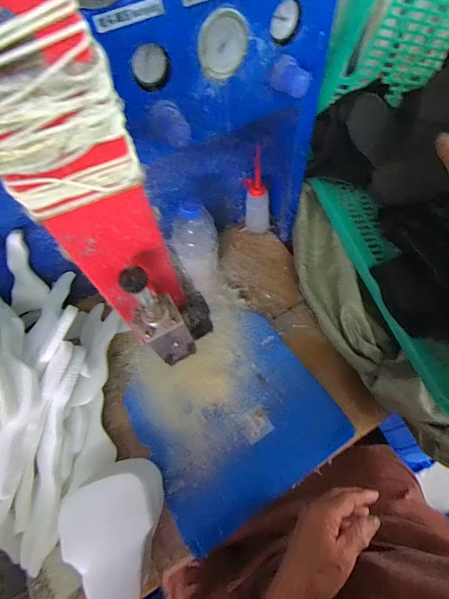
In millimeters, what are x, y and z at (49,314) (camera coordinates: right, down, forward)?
(-315, 27, 554)

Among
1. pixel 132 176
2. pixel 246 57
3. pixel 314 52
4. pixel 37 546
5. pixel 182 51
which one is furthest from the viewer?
pixel 37 546

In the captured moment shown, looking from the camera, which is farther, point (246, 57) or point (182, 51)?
point (246, 57)

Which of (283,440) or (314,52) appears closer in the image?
(314,52)

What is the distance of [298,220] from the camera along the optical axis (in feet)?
1.943

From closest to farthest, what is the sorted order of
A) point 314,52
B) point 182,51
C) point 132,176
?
point 132,176 < point 182,51 < point 314,52

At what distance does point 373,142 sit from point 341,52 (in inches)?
6.12

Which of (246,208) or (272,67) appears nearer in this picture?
(272,67)

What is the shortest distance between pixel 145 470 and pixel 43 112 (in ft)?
1.380

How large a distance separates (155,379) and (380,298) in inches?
15.84

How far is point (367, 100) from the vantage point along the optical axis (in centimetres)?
53.4

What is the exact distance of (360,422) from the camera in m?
0.497

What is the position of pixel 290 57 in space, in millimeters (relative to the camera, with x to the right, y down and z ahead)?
(79, -292, 373)

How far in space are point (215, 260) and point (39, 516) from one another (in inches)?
19.52

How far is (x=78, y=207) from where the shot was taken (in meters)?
0.166

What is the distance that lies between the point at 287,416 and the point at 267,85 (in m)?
0.476

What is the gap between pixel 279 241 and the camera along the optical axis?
68.6cm

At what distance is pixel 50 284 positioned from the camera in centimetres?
56.4

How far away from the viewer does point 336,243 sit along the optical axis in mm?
549

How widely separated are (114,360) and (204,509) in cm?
28.7

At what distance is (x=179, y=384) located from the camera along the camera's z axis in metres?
0.542

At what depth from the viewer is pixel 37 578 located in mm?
430

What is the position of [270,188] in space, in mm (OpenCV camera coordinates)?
(101, -241, 672)
